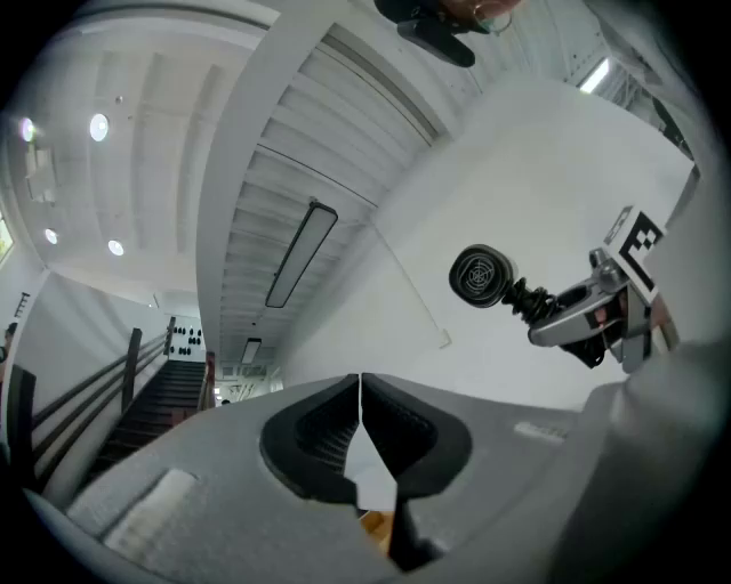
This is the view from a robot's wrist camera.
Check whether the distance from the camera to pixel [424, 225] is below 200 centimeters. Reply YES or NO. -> YES
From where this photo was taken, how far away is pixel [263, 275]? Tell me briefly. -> It's about 177.2 centimeters away.
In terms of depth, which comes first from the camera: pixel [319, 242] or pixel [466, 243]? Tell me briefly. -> pixel [466, 243]
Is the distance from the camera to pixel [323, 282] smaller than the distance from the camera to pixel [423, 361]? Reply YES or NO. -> NO
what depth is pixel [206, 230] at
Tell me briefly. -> Depth: 107.1 centimeters.
